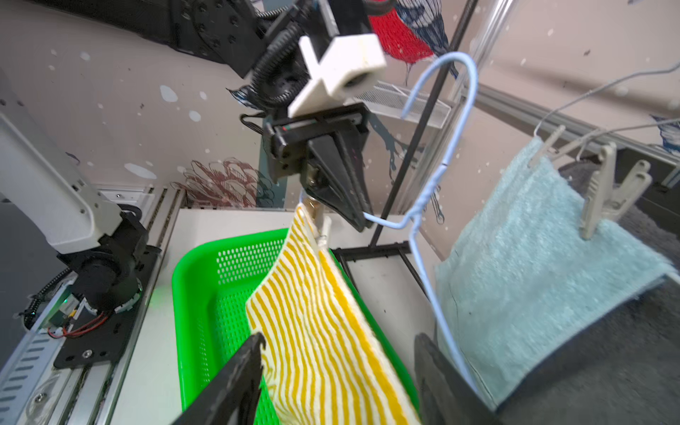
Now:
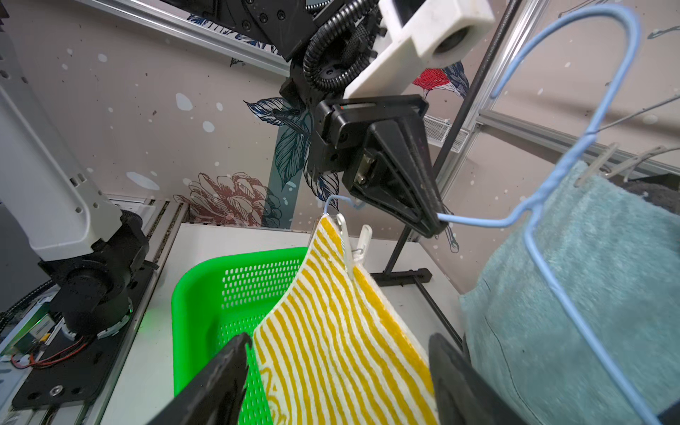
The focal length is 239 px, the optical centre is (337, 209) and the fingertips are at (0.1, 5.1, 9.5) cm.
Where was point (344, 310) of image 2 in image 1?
[313, 285]
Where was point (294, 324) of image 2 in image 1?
[278, 296]
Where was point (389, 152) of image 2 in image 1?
[324, 164]
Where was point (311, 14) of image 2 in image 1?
[260, 34]
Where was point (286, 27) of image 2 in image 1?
[237, 48]
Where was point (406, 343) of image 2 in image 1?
[350, 312]
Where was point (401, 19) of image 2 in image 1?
[317, 59]
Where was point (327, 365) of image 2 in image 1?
[302, 329]
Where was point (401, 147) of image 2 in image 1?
[335, 159]
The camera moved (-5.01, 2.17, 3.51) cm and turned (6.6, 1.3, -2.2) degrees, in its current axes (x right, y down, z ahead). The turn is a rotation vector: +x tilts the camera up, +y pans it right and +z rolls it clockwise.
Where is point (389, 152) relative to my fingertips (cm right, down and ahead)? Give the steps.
Match in image 1: (324, 164)
Lens distortion: small
With the camera's turn undone = (324, 164) rotated by (-6.6, -1.3, 2.2) degrees = (320, 191)
Disparity in x = 320 − 389 = -69 px
Pixels from centre = 320 − 337 = -17 px
Depth = (focal length × move right − pixels from centre × move ahead) / disparity = (239 × (-5.01) − (-17) × 3.51) / (-69) = (-1197.39 − (-59.67)) / (-69) = -1137.72 / (-69) = 16.5 cm
Right of the camera ≈ 3.5 cm
Down from the camera ≈ -3.7 cm
From the fingertips = (right, down, depth) − fingertips = (3.5, -3.7, 16.5) − (0.1, 5.1, 9.5) = (3.4, -8.8, 7.0) cm
If I closed now, would that point be between the fingertips? no
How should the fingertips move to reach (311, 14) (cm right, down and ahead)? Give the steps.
Match in image 1: (260, 34)
Lens distortion: small
With the camera's turn undone = (260, 34) rotated by (-6.6, -1.3, 2.2) degrees = (266, 69)
Disparity in y = 69 − 14 = 55 px
Pixels from centre = 69 − 209 = -140 px
Depth = (focal length × move down − pixels from centre × move ahead) / disparity = (239 × 2.17 − (-140) × 3.51) / 55 = (518.63 − (-491.4)) / 55 = 1010.03 / 55 = 18.4 cm
Right of the camera ≈ -2.1 cm
Down from the camera ≈ -14.1 cm
From the fingertips = (right, down, depth) − fingertips = (-2.1, -14.1, 18.4) − (0.1, 5.1, 9.5) = (-2.2, -19.2, 8.9) cm
If I closed now, would that point be between the fingertips? no
